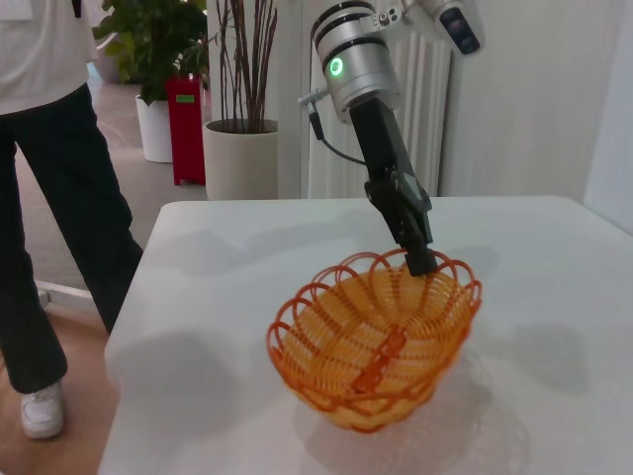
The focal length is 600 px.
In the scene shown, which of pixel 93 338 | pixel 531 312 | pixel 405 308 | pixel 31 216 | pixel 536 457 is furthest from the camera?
pixel 31 216

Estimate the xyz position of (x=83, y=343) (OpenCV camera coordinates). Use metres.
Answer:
(-0.721, 0.317, 1.823)

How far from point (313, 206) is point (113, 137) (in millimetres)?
3599

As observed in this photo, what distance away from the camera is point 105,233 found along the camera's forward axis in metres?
1.331

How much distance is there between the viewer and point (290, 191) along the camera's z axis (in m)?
2.331

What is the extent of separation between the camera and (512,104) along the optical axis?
141.3 centimetres

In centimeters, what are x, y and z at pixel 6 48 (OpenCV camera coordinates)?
(-58.7, -35.3, 112.2)

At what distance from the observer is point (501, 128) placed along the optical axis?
1483mm

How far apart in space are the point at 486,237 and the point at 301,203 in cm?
25.9

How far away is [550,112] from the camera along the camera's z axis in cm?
122.1

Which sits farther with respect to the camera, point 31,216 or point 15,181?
point 31,216

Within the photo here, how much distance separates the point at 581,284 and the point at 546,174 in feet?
2.248

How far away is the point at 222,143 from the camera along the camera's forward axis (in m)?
2.451

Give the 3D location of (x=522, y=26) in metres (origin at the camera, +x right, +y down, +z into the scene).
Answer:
(0.448, -0.476, 1.354)

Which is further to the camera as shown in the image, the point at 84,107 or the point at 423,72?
the point at 423,72

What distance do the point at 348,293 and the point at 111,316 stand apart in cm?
108.3

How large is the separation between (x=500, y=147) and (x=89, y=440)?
3.991ft

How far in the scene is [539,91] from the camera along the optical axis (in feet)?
4.158

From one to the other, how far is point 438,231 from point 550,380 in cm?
31.1

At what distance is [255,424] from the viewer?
1.329 ft

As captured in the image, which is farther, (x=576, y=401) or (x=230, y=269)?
(x=230, y=269)

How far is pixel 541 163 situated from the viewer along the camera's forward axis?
49.64 inches

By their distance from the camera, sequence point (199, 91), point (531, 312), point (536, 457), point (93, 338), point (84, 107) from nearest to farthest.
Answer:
point (536, 457) → point (531, 312) → point (84, 107) → point (93, 338) → point (199, 91)
